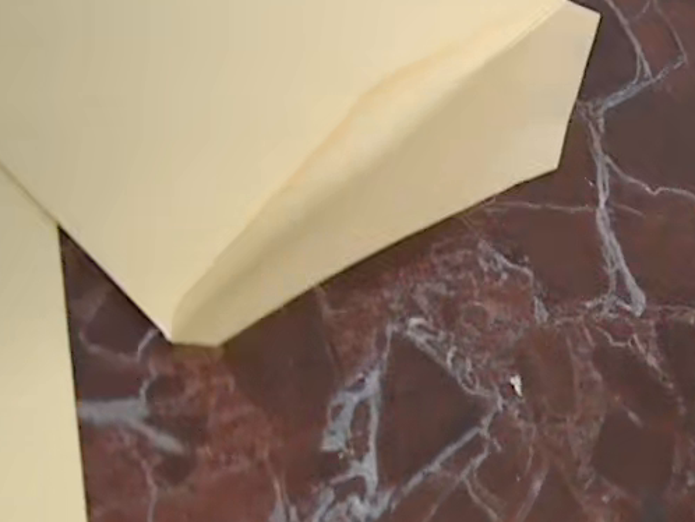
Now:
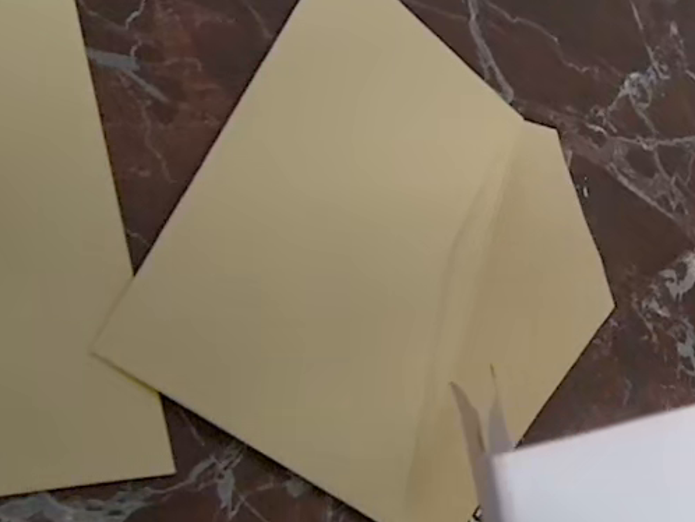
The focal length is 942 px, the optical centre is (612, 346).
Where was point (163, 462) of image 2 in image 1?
out of view
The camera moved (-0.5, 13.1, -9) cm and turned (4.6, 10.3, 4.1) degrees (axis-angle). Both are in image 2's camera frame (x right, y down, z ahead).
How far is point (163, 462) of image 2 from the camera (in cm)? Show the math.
Match in image 1: out of view, so can't triangulate
Estimated depth ≈ 26.3 cm
